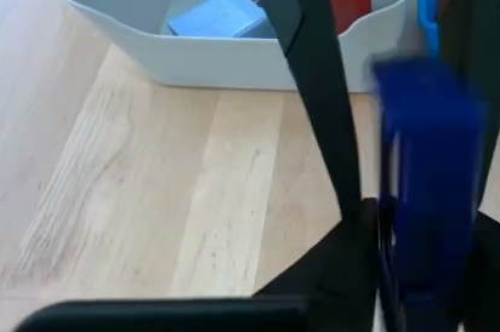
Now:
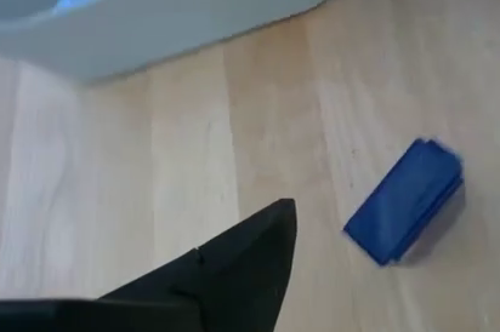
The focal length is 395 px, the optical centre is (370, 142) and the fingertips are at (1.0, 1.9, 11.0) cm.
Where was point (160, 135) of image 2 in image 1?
[214, 146]
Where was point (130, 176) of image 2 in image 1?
[178, 171]
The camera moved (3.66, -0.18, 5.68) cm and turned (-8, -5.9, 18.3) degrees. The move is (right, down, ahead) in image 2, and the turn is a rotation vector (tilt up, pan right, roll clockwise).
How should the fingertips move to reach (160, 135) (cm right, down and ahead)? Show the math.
In image 1: (214, 146)
Lens distortion: small
Corrected for the turn = (214, 146) rotated by (8, 5.9, -18.3) degrees = (259, 133)
Parallax in x = 259 - 160 = 99 px
Pixels from centre = 259 - 370 = -111 px
Depth = (focal length * move right - pixels from centre * move ahead) / parallax = (395 * 3.66 - (-111) * 5.68) / 99 = (1445.7 - (-630.48)) / 99 = 2076.18 / 99 = 21.0 cm
Right of the camera = (x - centre x) * depth / focal length = (160 - 370) * 21.0 / 395 = -11.2 cm
Down from the camera = (y - centre y) * depth / focal length = (135 - 142) * 21.0 / 395 = -0.4 cm
From the fingertips = (right, down, depth) - fingertips = (-11.2, -0.4, 21.0) - (1.0, 1.9, 11.0) = (-12.2, -2.3, 10.0) cm
If I closed now, would that point be between the fingertips? no
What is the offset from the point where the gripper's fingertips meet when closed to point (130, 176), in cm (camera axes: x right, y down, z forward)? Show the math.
In image 1: (178, 171)
Lens distortion: small
Corrected for the turn = (178, 171) rotated by (8, 5.9, -18.3) degrees = (236, 166)
Parallax in x = 236 - 130 = 106 px
Pixels from centre = 236 - 370 = -134 px
Depth = (focal length * move right - pixels from centre * move ahead) / parallax = (395 * 3.66 - (-134) * 5.68) / 106 = (1445.7 - (-761.12)) / 106 = 2206.82 / 106 = 20.8 cm
Right of the camera ≈ -12.8 cm
Down from the camera ≈ 1.8 cm
From the fingertips = (right, down, depth) - fingertips = (-12.8, 1.8, 20.8) - (1.0, 1.9, 11.0) = (-13.8, -0.1, 9.8) cm
If I closed now, would that point be between the fingertips? no
